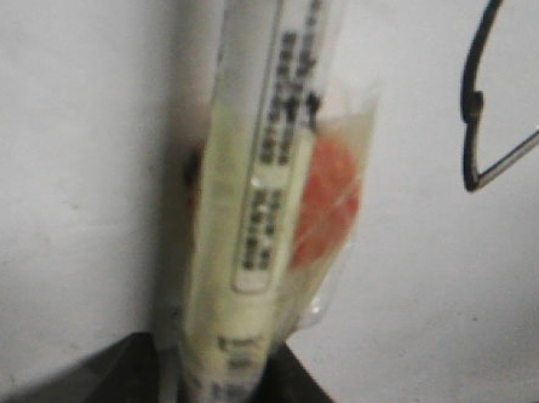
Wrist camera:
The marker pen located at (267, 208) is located 1.9 in from the end effector's fingertips.
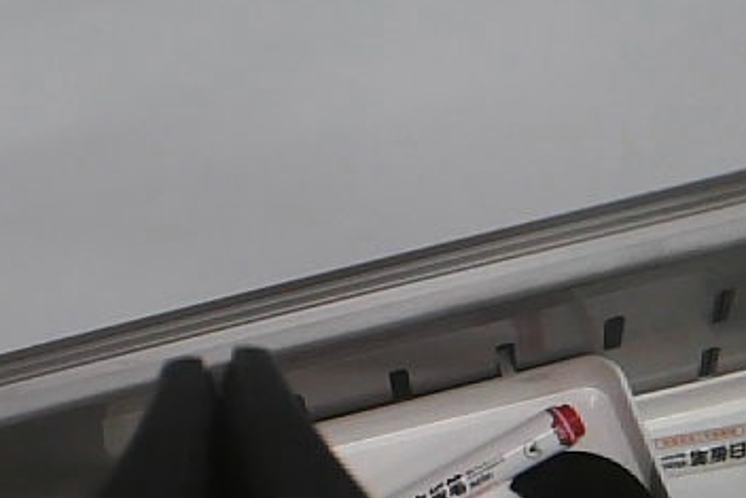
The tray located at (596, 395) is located 12.9 in from the end effector's fingertips.
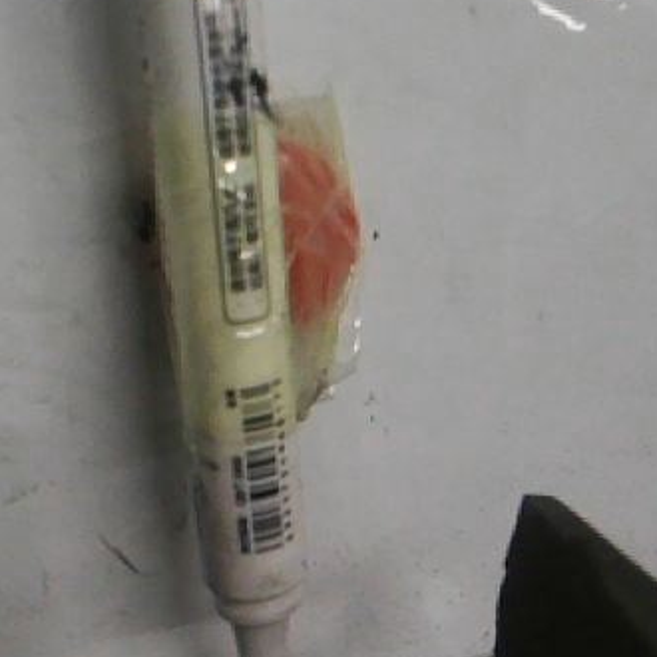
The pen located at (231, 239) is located 1.5 in from the end effector's fingertips.
